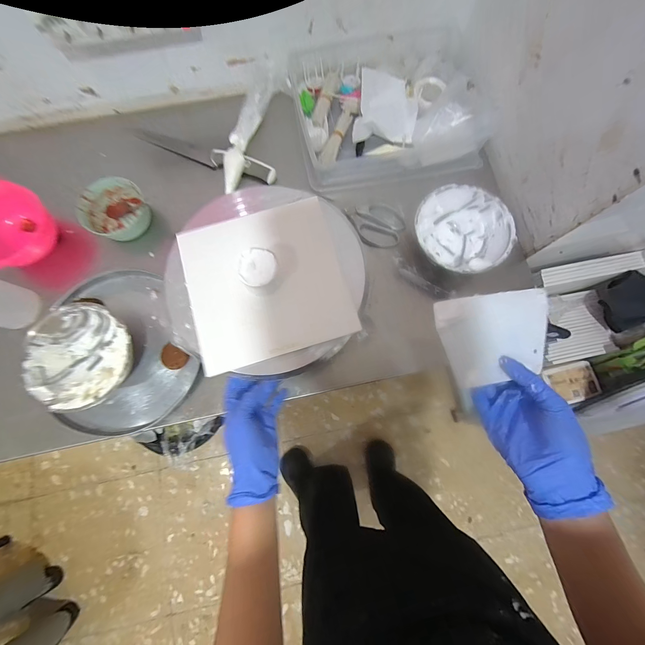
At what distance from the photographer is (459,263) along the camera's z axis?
0.556 meters

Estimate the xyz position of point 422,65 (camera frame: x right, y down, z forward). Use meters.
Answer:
(0.216, -0.559, 0.628)

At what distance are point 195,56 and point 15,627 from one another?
6.079ft

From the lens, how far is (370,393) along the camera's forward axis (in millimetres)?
1237

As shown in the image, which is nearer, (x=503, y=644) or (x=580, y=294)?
(x=503, y=644)

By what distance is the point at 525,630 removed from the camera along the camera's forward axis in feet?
1.213

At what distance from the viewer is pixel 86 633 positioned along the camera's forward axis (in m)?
1.048

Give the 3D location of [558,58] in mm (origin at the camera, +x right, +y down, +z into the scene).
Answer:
(353, -394, 432)

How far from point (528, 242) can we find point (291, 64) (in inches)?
23.42

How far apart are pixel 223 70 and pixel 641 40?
0.657 meters

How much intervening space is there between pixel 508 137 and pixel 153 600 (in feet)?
5.772

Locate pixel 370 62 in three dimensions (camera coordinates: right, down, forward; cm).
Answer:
(10.0, -54.6, 60.7)

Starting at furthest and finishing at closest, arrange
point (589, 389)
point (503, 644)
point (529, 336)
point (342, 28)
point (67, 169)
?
point (67, 169) → point (589, 389) → point (342, 28) → point (503, 644) → point (529, 336)

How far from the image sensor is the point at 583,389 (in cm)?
62.1

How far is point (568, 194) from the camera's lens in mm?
455

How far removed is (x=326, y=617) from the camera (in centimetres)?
43.7

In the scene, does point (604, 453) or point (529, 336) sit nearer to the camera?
point (529, 336)

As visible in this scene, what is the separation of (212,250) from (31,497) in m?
1.434

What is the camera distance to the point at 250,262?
369 mm

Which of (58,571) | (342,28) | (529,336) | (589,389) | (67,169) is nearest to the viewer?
(529,336)

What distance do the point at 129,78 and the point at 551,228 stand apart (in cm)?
83.8

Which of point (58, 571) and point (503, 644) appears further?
point (58, 571)

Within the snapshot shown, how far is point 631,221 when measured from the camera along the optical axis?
0.655 metres
